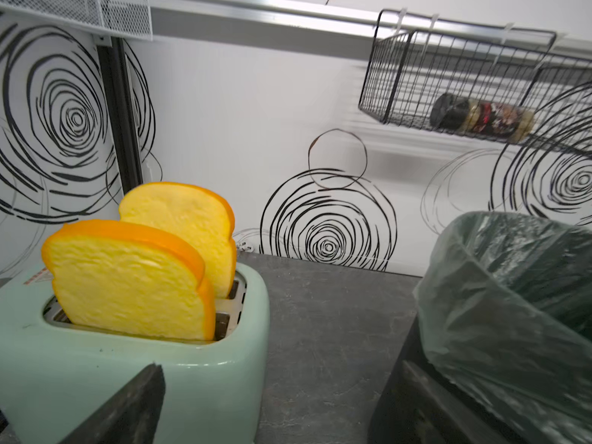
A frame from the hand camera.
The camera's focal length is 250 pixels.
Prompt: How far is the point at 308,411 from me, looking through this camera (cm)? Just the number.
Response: 30.8

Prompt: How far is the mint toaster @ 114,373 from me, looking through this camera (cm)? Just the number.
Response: 15.7

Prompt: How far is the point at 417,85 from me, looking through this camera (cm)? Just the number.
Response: 42.7

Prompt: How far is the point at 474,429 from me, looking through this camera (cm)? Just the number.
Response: 6.3

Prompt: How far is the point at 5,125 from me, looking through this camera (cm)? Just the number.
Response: 26.5

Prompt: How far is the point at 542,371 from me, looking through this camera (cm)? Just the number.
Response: 12.8

